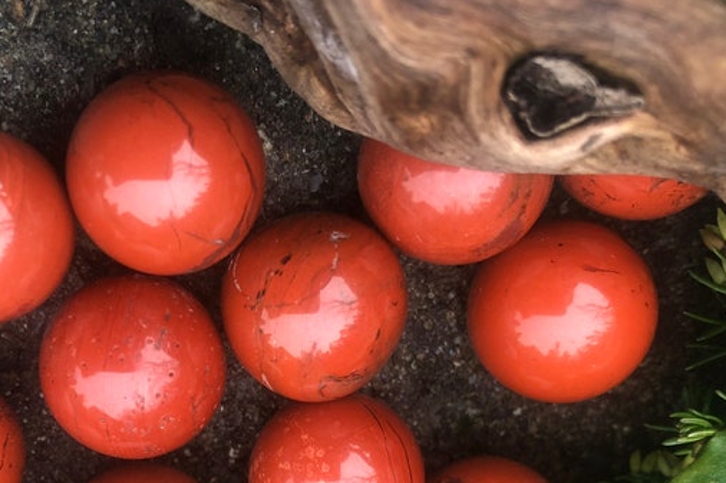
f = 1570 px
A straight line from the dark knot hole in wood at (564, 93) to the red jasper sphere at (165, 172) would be 4.0cm long.
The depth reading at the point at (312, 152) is 18.4cm.
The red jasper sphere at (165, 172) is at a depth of 15.7cm.
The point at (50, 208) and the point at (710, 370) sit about 8.5cm from each other.
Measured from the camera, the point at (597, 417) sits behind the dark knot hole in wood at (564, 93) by 5.1cm.
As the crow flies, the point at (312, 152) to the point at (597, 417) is 5.0cm.
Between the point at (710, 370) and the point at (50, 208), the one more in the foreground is the point at (50, 208).
